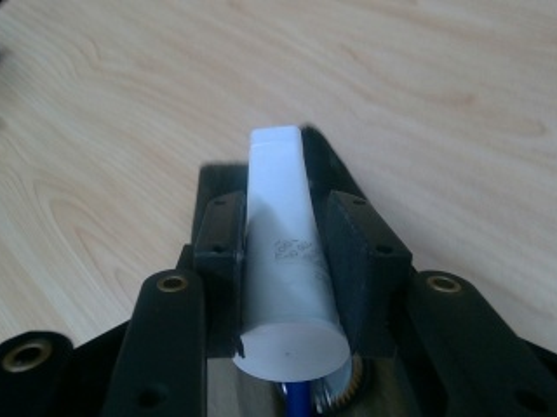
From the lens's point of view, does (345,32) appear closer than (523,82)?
No

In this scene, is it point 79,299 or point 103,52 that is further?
point 103,52

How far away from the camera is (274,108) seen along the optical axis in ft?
0.886

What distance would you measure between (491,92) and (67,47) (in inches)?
14.29

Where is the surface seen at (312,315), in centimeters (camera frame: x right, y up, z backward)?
(0.7, -2.4, -8.6)

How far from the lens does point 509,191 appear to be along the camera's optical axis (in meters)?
0.216

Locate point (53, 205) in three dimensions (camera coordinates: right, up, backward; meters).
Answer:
(-0.173, 0.002, -0.276)

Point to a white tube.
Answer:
(286, 261)

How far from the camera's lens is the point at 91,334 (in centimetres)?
22.9

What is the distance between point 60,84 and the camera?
0.331m

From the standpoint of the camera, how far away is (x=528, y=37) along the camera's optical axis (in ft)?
0.830

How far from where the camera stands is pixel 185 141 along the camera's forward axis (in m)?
0.274

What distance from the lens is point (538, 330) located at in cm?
18.8

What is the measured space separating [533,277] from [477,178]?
0.059m

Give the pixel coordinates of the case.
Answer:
(221, 186)

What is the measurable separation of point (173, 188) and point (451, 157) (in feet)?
0.585

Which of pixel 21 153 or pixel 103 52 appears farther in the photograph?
pixel 103 52

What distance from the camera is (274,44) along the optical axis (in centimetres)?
29.5
